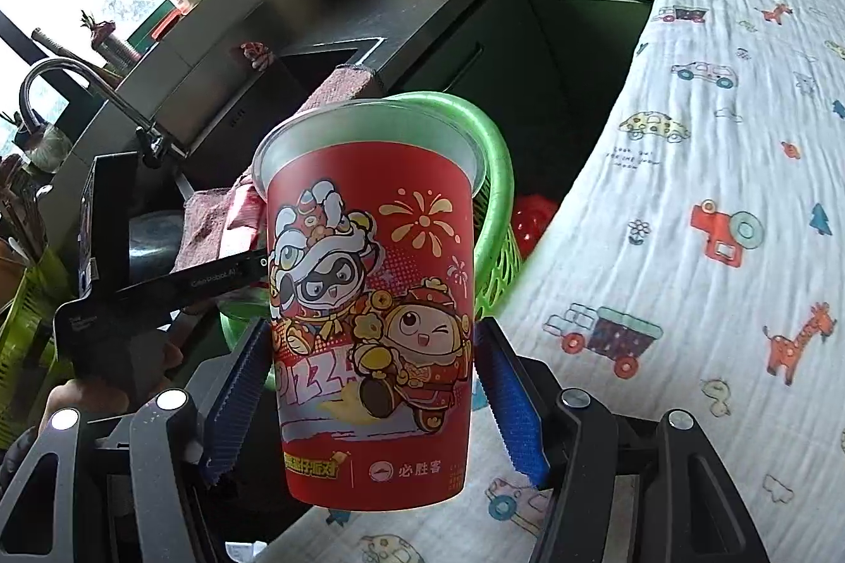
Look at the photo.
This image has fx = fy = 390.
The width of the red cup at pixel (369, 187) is 58 mm.
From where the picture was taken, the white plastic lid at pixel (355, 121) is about 108 mm away.
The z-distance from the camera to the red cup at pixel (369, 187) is 102 mm.
